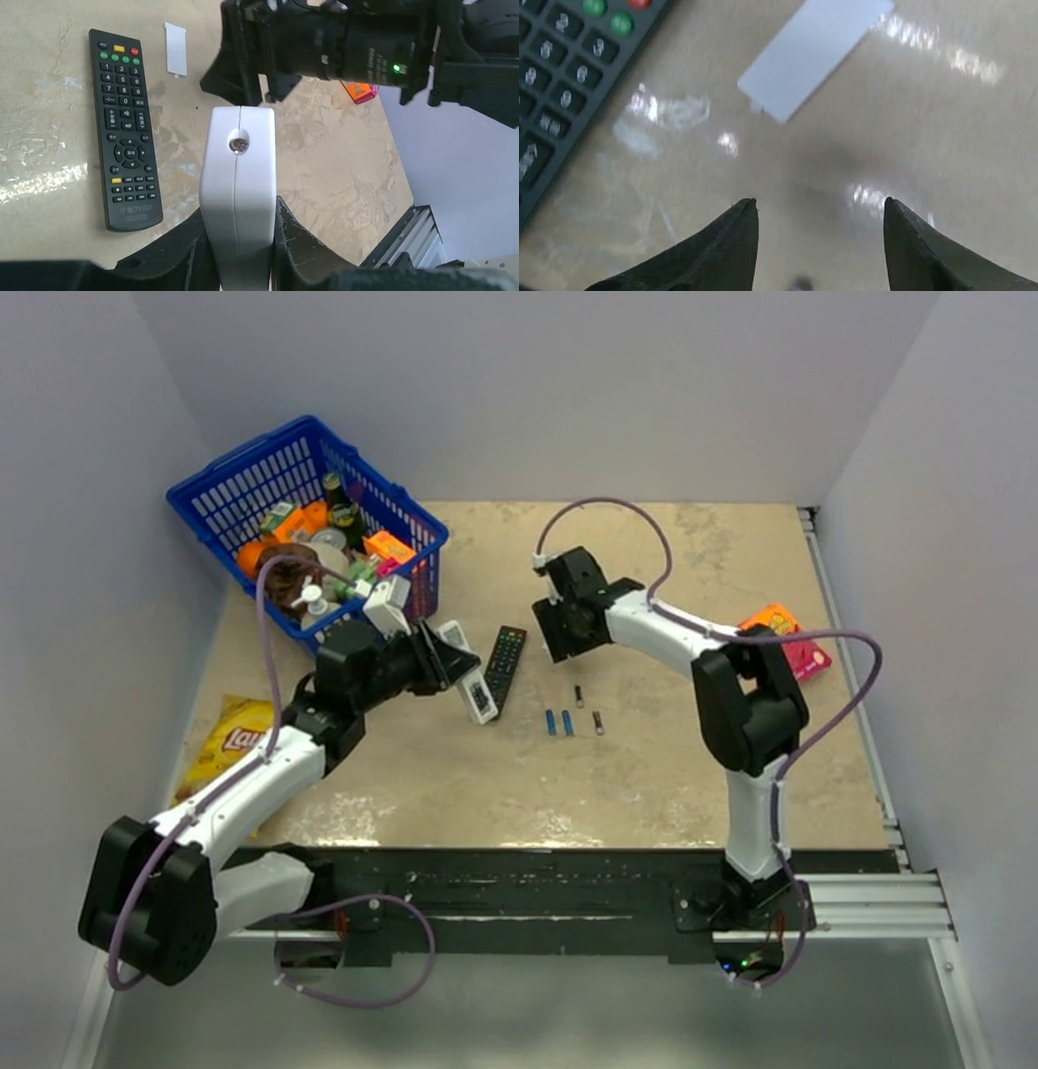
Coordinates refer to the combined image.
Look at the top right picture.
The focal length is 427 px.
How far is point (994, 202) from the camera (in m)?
0.183
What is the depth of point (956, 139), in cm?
17.3
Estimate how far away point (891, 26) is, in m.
0.157
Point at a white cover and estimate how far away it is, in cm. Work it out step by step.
Location: (815, 38)
Endpoints: (788, 19), (841, 62)
Size in pixels = sqrt((841 - 788)^2 + (62 - 19)^2) = 68 px
True size ≈ 2.5 cm
Distance = focal length * true size / size in pixels = 427 * 2.5 / 68 = 15.7 cm
